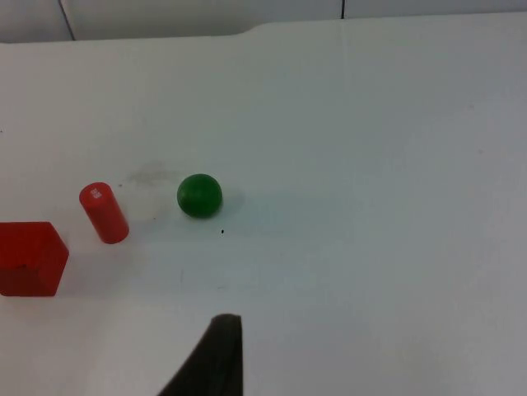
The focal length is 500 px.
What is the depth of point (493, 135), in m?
0.558
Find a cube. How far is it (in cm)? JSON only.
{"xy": [30, 258], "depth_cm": 42.3}
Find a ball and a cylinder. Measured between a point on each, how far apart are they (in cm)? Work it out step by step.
Ball: pixel (199, 195), depth ~ 48.0 cm
Cylinder: pixel (104, 213), depth ~ 45.5 cm
Difference in the image plane ~ 8.4 cm
Depth difference = 48.0 - 45.5 = 2.5 cm
Straight-line distance = sqrt(difference in the image plane**2 + depth difference**2) = sqrt(8.4**2 + 2.5**2) = 8.8 cm
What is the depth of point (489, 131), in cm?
56.3
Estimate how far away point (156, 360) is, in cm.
40.8
